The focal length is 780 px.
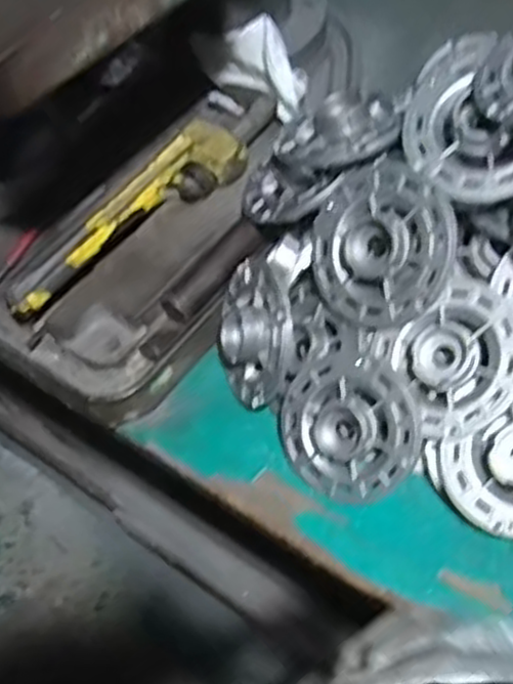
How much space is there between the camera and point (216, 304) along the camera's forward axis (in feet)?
2.148

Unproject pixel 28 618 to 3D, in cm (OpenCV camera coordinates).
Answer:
(-37.7, 45.7, 126.4)

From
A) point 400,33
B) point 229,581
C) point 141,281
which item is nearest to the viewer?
point 141,281

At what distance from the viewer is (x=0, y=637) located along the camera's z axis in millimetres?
1253

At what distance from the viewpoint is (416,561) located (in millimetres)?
542

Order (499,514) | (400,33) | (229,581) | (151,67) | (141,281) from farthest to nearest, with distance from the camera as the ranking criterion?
(229,581) > (400,33) > (151,67) > (141,281) > (499,514)

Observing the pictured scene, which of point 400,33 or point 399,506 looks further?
point 400,33

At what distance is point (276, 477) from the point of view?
598mm

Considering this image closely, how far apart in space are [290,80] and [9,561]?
96.6 centimetres

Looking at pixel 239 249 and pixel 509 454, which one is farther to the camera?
pixel 239 249

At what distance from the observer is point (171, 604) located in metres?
1.261

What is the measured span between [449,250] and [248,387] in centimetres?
18.6

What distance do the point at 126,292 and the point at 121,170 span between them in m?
0.127

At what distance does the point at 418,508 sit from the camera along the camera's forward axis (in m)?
0.568

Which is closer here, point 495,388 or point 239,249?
point 495,388

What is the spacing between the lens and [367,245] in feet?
1.871

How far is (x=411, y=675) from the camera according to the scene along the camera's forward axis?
0.972ft

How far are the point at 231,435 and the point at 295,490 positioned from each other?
7.2 centimetres

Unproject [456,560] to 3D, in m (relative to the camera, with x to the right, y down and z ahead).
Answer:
(0.142, 0.155, 0.535)

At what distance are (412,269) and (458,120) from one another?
10.5cm

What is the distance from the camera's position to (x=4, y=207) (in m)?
0.694

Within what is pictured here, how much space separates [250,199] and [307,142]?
72 mm

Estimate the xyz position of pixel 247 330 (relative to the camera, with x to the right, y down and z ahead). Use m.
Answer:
(-0.006, -0.007, 0.603)
